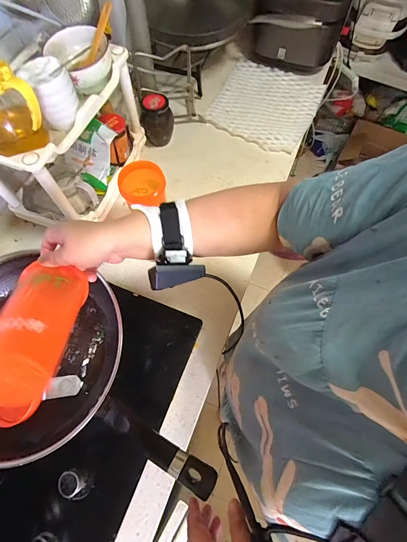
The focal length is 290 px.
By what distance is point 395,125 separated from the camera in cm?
158.3

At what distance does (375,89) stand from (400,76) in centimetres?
10.8

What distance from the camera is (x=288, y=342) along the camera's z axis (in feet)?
0.948

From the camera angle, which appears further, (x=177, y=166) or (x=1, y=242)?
(x=177, y=166)

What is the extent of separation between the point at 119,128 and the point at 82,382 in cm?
56.2

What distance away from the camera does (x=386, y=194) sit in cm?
23.8

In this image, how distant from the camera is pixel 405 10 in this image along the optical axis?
121.6 cm

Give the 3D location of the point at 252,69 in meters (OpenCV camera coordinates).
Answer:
(0.159, -0.654, 0.943)

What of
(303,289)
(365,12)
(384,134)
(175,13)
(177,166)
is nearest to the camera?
(303,289)

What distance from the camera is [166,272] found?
0.360m

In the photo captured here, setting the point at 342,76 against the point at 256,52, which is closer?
the point at 256,52

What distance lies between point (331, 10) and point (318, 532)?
109.5 centimetres

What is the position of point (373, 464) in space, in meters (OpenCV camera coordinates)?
(0.116, 0.133, 0.199)

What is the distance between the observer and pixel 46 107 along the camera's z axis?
503 mm

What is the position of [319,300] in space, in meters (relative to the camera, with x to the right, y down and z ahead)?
(0.110, 0.028, 0.274)

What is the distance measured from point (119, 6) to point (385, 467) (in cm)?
108.0

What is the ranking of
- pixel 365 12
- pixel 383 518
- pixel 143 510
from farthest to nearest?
pixel 365 12, pixel 143 510, pixel 383 518

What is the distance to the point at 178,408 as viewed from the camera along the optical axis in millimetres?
561

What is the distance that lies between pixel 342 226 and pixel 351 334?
0.099 meters

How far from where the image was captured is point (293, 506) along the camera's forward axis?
0.776 ft

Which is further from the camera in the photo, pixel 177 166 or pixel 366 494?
pixel 177 166

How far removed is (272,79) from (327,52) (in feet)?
0.549

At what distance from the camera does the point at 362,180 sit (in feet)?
0.865
